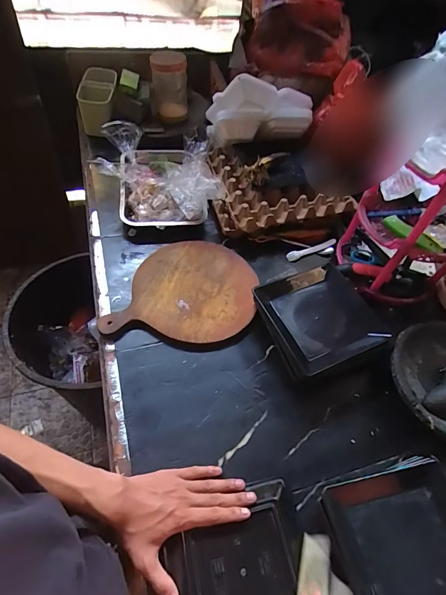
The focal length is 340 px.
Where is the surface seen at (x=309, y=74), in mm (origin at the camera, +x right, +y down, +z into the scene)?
(239, -614, 929)

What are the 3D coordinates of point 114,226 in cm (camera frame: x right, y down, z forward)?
(-25.5, -16.6, 79.1)

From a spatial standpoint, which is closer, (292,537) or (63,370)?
(292,537)

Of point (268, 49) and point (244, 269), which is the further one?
point (268, 49)

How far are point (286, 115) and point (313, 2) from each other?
30.4 centimetres

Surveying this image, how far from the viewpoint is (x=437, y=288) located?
0.76 meters

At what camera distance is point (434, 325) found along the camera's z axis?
65.1cm

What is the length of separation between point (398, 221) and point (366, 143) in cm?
29.9

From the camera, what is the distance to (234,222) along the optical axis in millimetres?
775

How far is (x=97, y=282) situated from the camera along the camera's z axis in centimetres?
70.8

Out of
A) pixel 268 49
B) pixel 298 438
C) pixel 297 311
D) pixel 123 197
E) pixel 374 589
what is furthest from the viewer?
pixel 268 49

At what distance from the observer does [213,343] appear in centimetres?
63.5

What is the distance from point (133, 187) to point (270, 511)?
74.0 centimetres

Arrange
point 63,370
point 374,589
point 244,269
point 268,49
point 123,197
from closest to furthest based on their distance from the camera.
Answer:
point 374,589 → point 244,269 → point 123,197 → point 268,49 → point 63,370

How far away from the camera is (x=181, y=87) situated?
92.5 centimetres

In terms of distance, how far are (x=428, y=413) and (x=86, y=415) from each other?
3.910 feet

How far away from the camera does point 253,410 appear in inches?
22.80

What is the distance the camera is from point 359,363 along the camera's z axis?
0.61 meters

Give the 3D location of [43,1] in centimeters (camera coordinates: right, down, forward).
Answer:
(-83.1, -136.7, 155.9)

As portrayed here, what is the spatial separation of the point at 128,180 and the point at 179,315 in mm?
393

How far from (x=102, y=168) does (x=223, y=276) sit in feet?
1.37

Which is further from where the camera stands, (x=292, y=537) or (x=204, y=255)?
(x=204, y=255)

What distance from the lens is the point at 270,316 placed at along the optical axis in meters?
0.64
